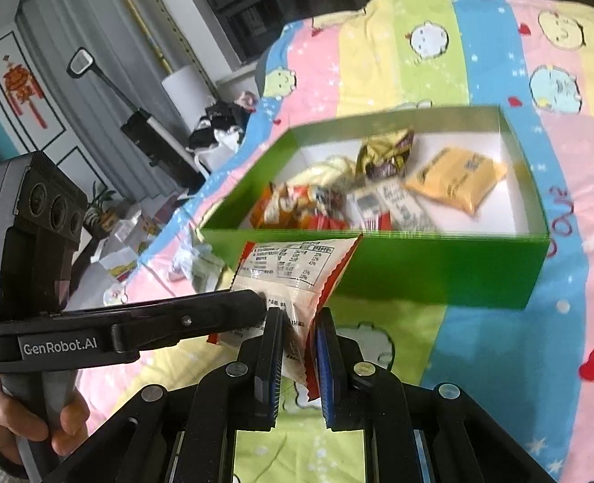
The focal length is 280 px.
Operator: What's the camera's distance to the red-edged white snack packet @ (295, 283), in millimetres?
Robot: Looks like 123 mm.
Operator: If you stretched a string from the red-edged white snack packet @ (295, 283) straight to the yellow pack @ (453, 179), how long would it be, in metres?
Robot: It's about 0.186 m.
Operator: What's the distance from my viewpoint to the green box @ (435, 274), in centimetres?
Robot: 15.6 cm or so.
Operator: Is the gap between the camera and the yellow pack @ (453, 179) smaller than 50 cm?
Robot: Yes
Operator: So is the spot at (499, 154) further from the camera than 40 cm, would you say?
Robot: No
